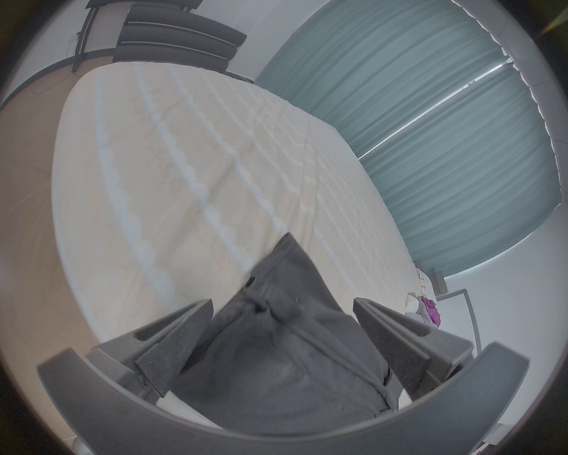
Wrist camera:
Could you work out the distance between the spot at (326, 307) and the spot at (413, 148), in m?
1.605 m
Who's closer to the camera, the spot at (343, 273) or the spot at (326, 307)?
The spot at (326, 307)
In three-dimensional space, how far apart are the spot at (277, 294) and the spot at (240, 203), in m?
0.114 m
